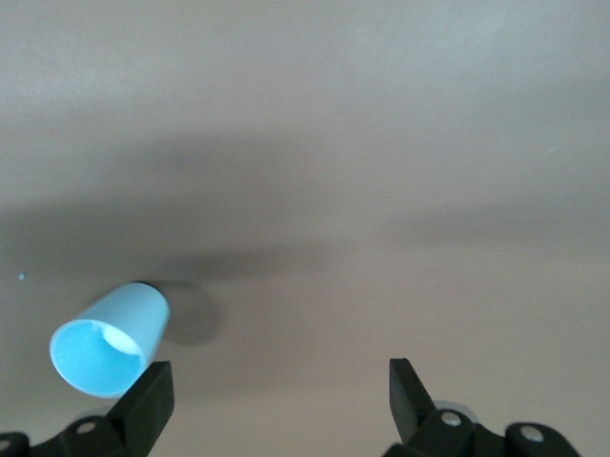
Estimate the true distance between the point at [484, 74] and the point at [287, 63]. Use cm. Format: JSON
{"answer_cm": 15.5}
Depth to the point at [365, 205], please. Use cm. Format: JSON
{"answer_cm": 32.8}
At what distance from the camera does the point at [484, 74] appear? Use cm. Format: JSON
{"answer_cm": 28.8}
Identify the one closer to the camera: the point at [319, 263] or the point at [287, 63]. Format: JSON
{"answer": "point at [287, 63]"}
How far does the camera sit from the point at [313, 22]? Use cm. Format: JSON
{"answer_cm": 27.8}
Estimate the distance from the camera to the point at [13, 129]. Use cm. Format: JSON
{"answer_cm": 30.9}
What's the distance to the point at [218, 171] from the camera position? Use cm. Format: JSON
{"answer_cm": 32.1}
